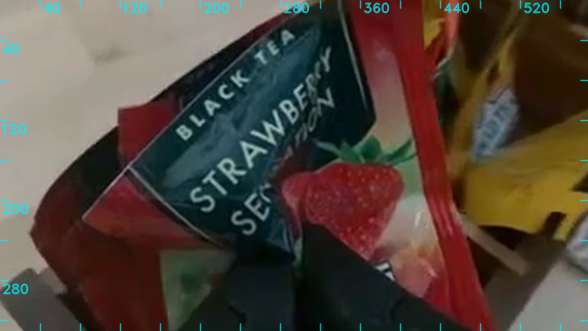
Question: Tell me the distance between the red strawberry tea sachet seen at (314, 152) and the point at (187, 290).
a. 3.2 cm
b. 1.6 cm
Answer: a. 3.2 cm

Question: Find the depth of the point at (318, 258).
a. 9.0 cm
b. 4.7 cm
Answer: a. 9.0 cm

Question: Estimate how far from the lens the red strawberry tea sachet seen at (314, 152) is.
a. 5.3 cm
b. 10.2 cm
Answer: b. 10.2 cm

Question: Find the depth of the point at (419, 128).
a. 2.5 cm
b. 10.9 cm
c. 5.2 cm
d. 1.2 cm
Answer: b. 10.9 cm

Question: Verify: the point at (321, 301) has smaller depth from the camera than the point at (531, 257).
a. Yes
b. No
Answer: a. Yes

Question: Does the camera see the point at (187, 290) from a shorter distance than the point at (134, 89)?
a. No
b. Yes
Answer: b. Yes

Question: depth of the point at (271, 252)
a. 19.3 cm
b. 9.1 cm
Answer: b. 9.1 cm

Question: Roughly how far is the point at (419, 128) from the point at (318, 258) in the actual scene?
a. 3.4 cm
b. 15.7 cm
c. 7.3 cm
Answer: a. 3.4 cm

